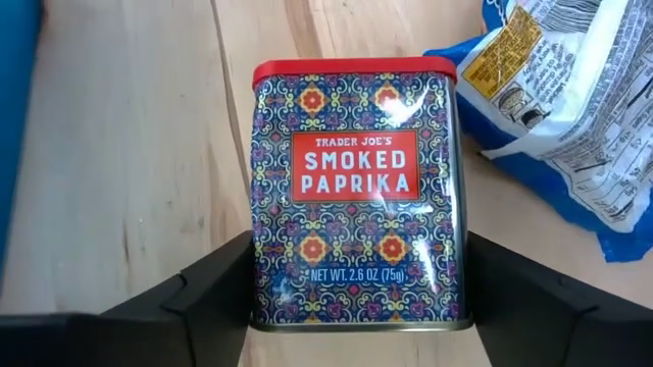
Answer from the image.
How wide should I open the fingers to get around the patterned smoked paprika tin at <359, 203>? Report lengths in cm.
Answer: 5.8 centimetres
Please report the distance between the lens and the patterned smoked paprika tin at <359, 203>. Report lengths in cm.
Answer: 9.0 centimetres
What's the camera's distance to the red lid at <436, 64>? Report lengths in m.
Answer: 0.093 metres
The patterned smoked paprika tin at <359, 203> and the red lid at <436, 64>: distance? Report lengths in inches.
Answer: 1.8 inches
